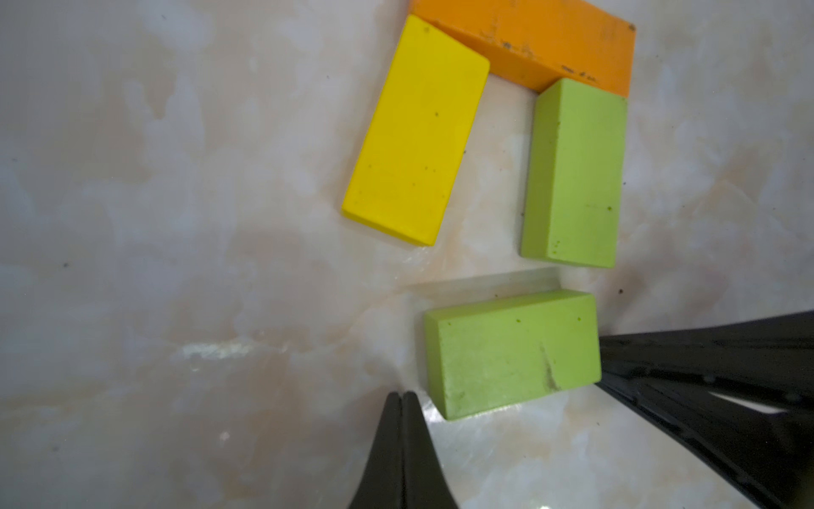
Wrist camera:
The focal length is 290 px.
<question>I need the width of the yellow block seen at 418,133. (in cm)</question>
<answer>2.9 centimetres</answer>
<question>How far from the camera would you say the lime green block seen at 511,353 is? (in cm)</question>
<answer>9.3 centimetres</answer>
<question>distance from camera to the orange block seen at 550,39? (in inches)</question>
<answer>3.9 inches</answer>
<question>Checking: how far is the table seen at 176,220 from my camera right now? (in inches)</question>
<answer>3.3 inches</answer>
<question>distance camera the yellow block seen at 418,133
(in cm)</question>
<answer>8.6 centimetres</answer>
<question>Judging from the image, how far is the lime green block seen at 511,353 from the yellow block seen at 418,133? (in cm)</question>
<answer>7.2 centimetres</answer>
